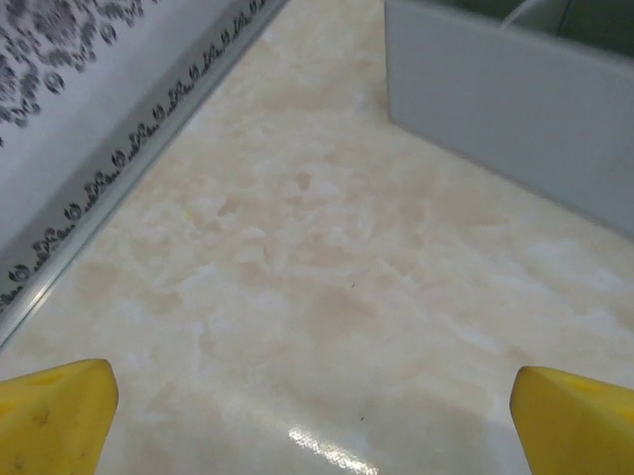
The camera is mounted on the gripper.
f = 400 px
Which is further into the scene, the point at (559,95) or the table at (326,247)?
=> The table at (326,247).
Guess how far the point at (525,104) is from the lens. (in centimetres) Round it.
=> 18 cm.
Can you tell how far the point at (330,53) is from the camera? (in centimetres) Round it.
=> 31 cm.
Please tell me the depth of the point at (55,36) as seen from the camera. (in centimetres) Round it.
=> 27 cm.
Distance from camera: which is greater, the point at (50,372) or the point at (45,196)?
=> The point at (45,196).
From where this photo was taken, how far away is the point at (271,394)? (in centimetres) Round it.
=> 18 cm.
